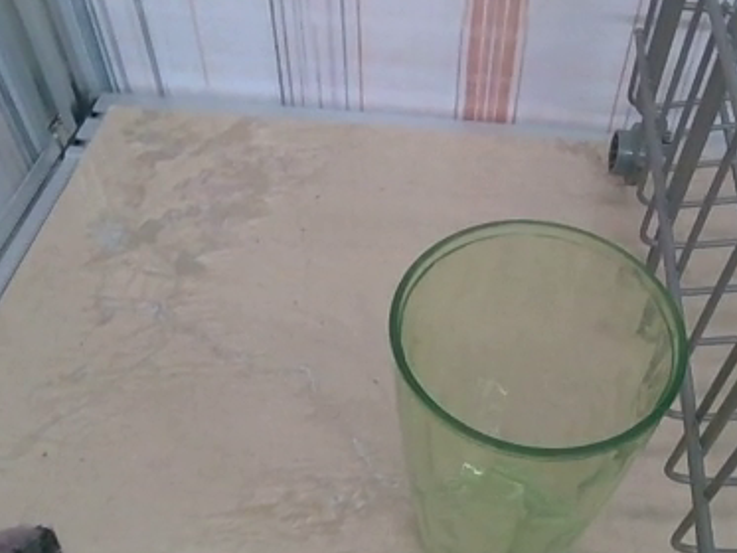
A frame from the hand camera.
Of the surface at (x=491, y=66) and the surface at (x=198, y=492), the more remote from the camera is the surface at (x=491, y=66).
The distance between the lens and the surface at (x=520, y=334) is 0.263 m.
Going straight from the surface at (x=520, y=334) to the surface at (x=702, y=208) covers 0.187 m.
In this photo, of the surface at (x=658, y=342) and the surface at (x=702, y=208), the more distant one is the surface at (x=702, y=208).
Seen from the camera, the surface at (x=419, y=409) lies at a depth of 0.200 m.
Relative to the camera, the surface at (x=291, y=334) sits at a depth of 0.390 m.
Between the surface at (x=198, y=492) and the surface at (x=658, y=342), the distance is 0.209 m.
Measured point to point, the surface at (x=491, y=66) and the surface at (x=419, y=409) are 0.351 m apart.
